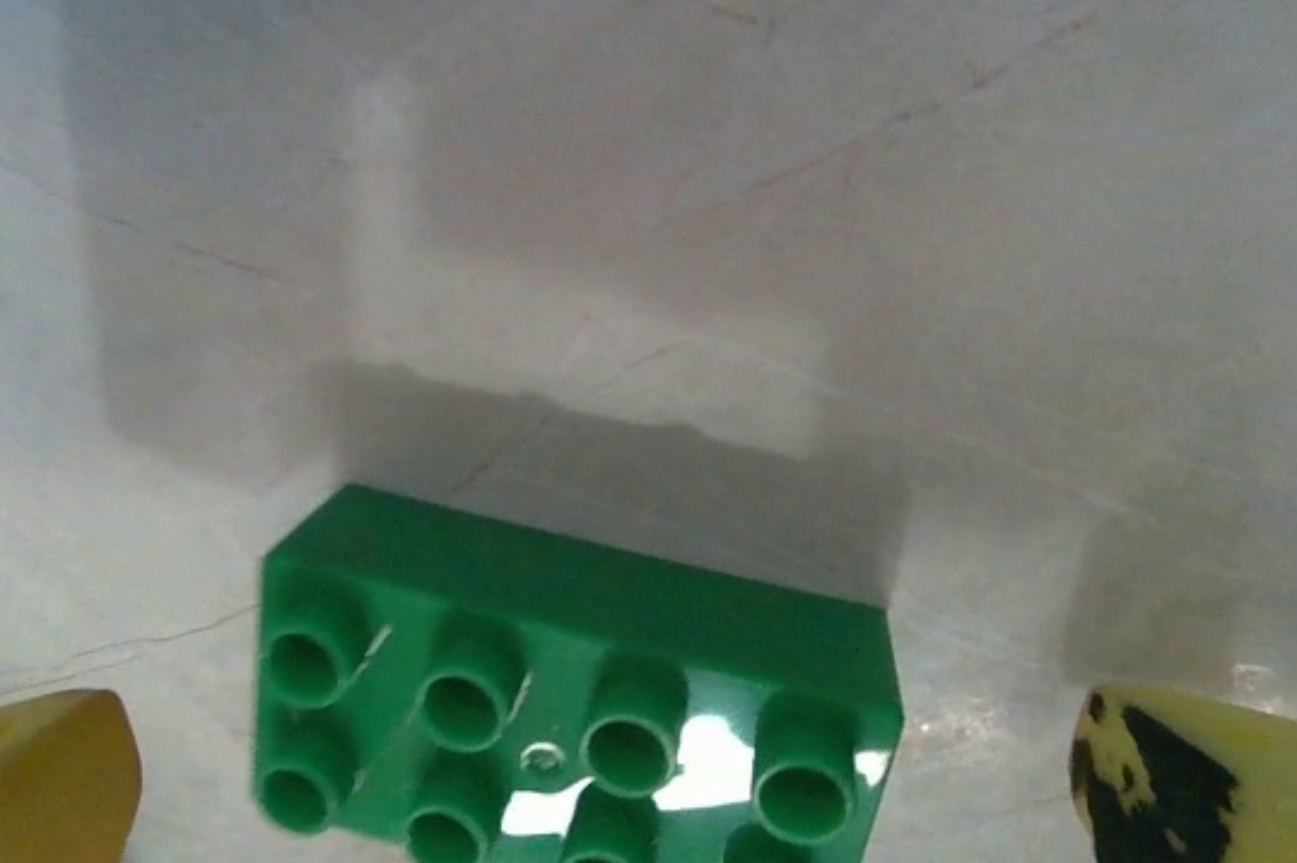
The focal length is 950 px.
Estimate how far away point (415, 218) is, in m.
0.10
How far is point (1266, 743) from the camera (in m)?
0.08
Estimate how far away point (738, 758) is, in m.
0.09
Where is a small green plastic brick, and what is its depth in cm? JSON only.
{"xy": [637, 734], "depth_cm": 9.1}
